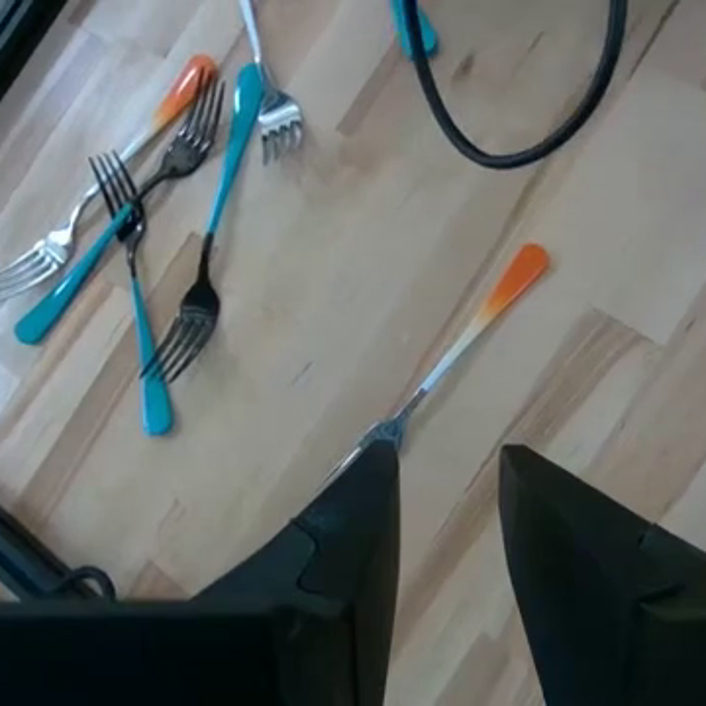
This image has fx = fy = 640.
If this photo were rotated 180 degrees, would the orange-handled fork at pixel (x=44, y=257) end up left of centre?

no

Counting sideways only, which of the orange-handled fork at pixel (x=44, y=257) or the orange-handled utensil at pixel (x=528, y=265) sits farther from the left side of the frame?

the orange-handled utensil

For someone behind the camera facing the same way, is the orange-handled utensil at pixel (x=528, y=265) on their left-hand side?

no

